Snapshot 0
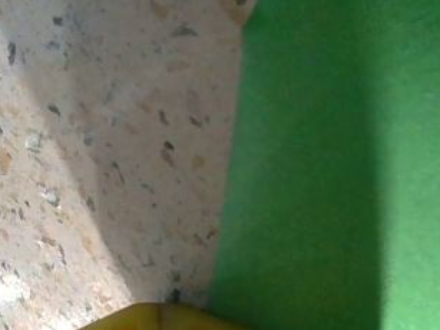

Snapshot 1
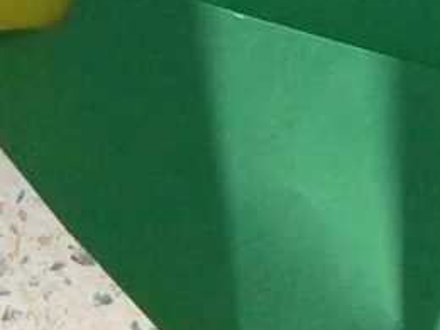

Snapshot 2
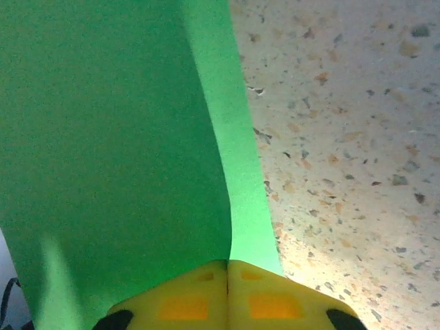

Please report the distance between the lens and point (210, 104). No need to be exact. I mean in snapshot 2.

About 0.09 m.

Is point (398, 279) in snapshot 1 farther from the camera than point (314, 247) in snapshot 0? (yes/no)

Yes.

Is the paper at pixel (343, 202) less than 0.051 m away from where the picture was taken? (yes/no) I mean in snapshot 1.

No.

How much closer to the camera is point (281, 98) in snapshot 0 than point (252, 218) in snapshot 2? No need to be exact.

0.04 m.

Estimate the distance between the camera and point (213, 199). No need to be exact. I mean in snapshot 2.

About 0.10 m.

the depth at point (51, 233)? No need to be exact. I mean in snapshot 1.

About 0.12 m.

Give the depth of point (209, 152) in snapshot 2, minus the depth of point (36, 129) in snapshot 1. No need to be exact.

-0.02 m.

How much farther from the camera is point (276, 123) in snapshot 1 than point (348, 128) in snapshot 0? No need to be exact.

0.04 m.

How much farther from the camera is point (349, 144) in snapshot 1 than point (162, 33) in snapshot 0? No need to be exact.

0.03 m.

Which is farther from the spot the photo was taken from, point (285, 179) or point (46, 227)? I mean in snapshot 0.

Point (46, 227).

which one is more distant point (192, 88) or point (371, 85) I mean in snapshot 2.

Point (192, 88).

